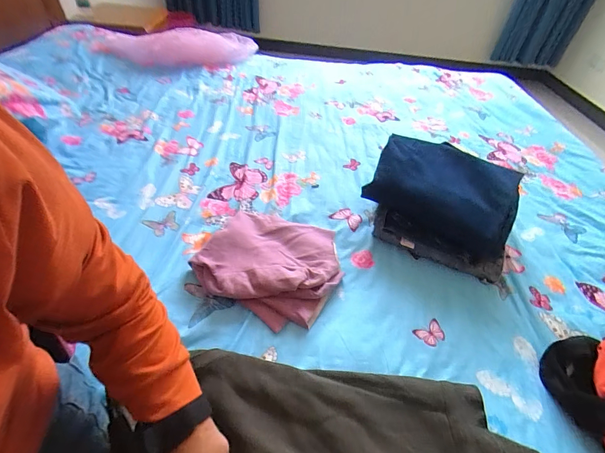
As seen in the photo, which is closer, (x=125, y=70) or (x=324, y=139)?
(x=324, y=139)

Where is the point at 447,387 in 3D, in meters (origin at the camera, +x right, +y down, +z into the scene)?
(0.210, 0.234, 0.479)

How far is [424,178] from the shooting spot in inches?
27.52

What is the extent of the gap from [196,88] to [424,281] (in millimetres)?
1104

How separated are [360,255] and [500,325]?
0.921 feet

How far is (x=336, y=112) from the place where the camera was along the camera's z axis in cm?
120.9

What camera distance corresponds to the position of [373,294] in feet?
2.011

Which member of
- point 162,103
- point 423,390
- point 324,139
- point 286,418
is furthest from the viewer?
point 162,103

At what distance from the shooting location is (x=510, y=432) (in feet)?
1.535

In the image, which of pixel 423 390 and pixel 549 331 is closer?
pixel 423 390

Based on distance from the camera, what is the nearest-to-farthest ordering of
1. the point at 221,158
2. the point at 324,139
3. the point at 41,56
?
1. the point at 221,158
2. the point at 324,139
3. the point at 41,56

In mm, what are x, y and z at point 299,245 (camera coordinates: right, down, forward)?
(-6, 39, 667)

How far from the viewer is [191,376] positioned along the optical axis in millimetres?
349

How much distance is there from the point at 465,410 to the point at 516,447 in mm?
69

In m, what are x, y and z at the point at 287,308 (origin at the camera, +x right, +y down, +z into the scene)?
(-0.025, 0.140, 0.562)

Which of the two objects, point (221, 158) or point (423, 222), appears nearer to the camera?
point (423, 222)

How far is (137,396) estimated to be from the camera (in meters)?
0.319

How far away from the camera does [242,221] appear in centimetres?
69.1

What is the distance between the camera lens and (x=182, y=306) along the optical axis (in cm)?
56.3

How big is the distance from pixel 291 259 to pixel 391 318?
0.691 feet

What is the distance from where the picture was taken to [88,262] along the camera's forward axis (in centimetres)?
27.3

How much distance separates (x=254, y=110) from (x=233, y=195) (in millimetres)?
504

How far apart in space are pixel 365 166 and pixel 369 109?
454 millimetres
